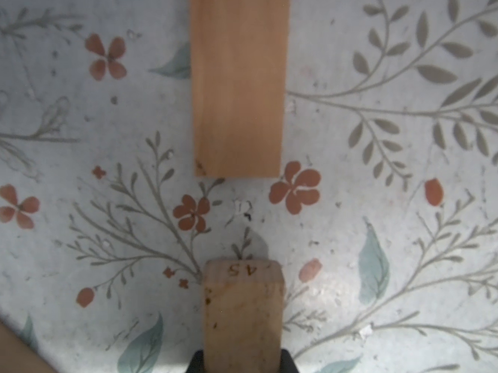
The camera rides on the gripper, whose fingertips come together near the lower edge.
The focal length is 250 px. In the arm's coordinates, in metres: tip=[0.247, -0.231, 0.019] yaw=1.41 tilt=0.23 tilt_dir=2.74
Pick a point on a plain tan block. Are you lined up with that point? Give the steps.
Plain tan block: at (244, 308)
Going straight down, the gripper lands at: (239, 362)
Offset right in the image ≈ 0.000 m
Offset up in the image ≈ 0.028 m
Image right, in the arm's axes = (cos(yaw), sin(yaw)) = (cos(1.41), sin(1.41)) = (0.160, 0.987)
Image up, in the arm's axes = (-sin(yaw), cos(yaw)) = (-0.987, 0.160)
Move = offset right × image right + offset up × image up = 0.000 × (0.160, 0.987) + 0.028 × (-0.987, 0.160) = (-0.028, 0.004) m
Goal = tip + move = (0.247, -0.231) + (-0.028, 0.004) = (0.219, -0.227) m
Length of the move = √((-0.028)² + 0.004²) = 0.028 m
Lined up (within 0.02 m)? 0.028 ≥ 0.02, so no
